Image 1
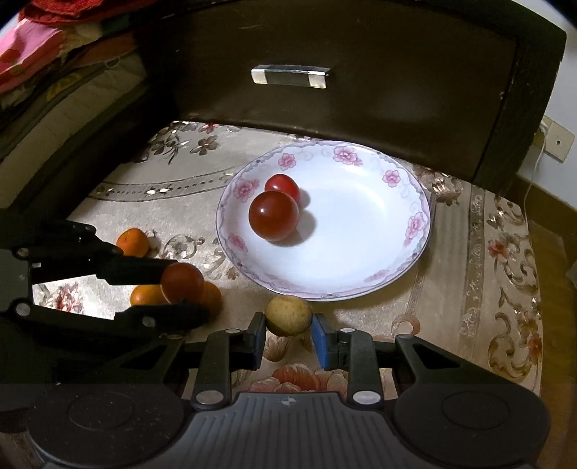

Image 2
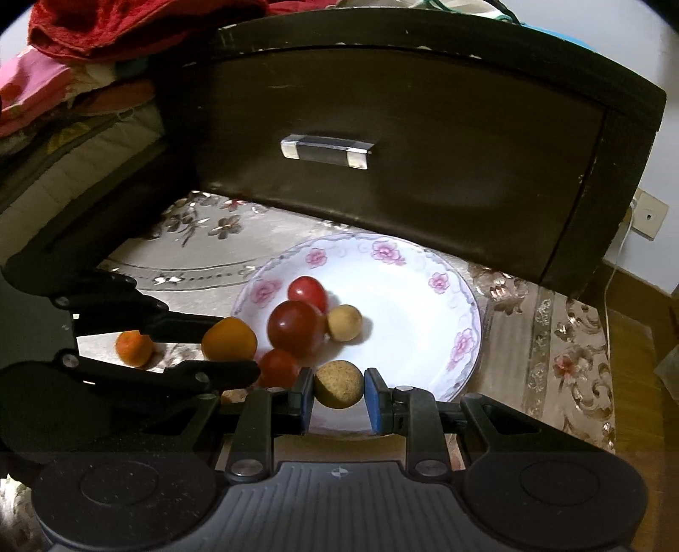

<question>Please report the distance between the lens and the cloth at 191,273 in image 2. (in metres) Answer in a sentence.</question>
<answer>Along the camera's viewing axis, the cloth at 191,273 in image 2 is 0.306 metres out.</answer>
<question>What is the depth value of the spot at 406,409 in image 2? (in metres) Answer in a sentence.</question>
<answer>The camera is separated from the spot at 406,409 in image 2 by 0.099 metres.</answer>
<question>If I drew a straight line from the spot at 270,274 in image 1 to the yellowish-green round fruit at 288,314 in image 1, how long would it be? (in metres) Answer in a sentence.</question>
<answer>The actual distance between the spot at 270,274 in image 1 and the yellowish-green round fruit at 288,314 in image 1 is close to 0.065 metres.</answer>
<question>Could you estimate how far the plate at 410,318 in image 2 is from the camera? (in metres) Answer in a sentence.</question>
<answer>In camera coordinates, the plate at 410,318 in image 2 has a depth of 0.245 metres.</answer>
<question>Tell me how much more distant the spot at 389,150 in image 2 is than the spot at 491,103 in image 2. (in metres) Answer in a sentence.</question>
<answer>The difference in camera distance, the spot at 389,150 in image 2 minus the spot at 491,103 in image 2, is 0.071 metres.</answer>
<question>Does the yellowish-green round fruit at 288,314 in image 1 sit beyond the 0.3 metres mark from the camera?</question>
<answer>No.</answer>
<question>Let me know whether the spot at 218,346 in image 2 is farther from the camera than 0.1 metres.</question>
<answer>Yes.</answer>
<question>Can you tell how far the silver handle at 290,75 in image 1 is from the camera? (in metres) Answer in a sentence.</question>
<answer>The distance between the lens and the silver handle at 290,75 in image 1 is 0.241 metres.</answer>
